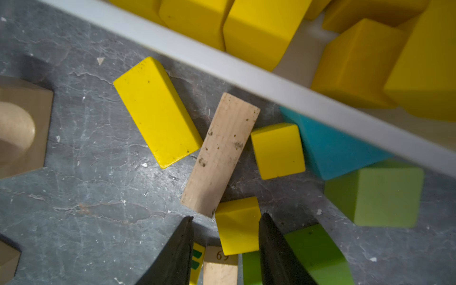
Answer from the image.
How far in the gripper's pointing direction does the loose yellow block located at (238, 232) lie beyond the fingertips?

The loose yellow block located at (238, 232): 0.7 centimeters.

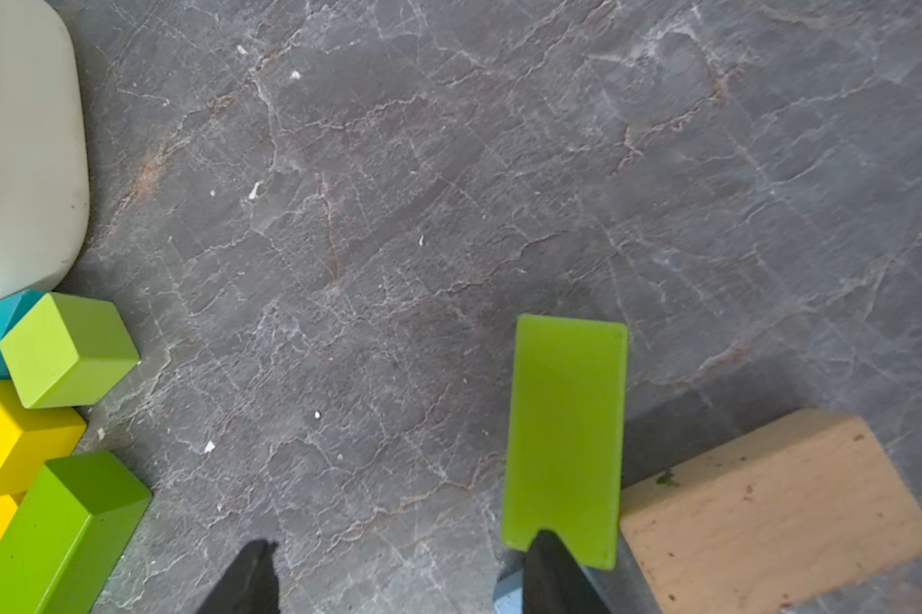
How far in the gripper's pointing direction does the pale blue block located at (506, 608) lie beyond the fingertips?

The pale blue block located at (506, 608): 3.3 centimeters.

